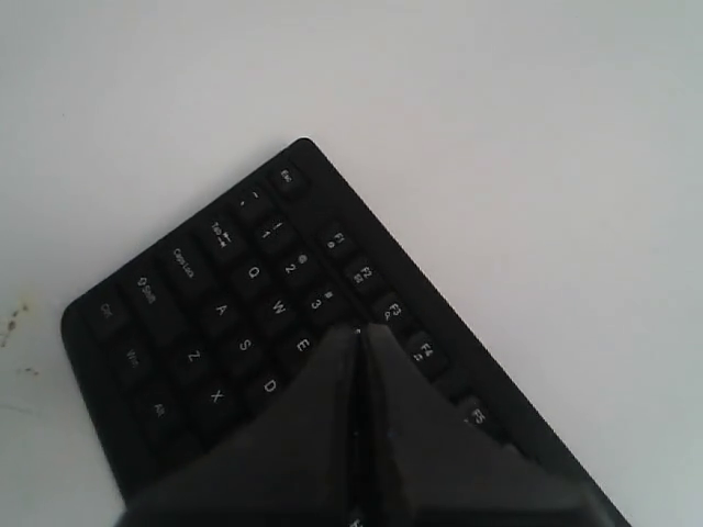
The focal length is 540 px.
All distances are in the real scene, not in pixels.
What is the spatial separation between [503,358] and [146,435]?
0.476ft

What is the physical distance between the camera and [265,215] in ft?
0.776

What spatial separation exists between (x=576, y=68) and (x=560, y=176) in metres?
0.058

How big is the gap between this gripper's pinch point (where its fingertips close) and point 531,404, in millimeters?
101

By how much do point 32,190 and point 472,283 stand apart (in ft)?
0.734

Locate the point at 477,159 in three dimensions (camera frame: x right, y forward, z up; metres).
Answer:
(0.059, 0.253, 0.038)

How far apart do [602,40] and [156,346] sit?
250 mm

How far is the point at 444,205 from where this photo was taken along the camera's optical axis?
0.247m

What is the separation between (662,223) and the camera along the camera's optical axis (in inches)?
9.13

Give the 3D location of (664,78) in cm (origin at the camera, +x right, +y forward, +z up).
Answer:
(14.6, 25.4, 7.6)

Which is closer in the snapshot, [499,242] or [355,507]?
[355,507]

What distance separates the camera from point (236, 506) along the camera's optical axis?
5.1cm

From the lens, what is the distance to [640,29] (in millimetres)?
265

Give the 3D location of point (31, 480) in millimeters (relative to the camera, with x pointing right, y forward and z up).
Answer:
(-134, 230, -101)

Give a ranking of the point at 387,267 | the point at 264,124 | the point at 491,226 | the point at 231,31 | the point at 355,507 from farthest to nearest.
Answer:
the point at 231,31
the point at 264,124
the point at 491,226
the point at 387,267
the point at 355,507

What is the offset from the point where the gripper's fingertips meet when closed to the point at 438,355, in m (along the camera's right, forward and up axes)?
(0.032, 0.084, -0.009)

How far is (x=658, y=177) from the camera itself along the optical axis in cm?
23.9

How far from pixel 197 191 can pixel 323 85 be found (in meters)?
0.084

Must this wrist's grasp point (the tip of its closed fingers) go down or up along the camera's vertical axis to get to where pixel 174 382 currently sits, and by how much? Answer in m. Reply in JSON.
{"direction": "down", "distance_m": 0.023}

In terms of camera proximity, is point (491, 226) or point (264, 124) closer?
point (491, 226)

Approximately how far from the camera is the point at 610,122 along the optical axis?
251 millimetres

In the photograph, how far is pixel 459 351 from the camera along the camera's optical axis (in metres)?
0.206

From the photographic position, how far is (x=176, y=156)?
274 mm

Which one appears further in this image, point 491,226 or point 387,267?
point 491,226

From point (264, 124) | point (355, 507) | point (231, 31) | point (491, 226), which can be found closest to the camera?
point (355, 507)

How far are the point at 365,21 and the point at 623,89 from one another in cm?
13.2

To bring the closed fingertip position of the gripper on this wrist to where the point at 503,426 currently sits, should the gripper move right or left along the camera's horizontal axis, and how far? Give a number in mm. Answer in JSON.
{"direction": "right", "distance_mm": 53}
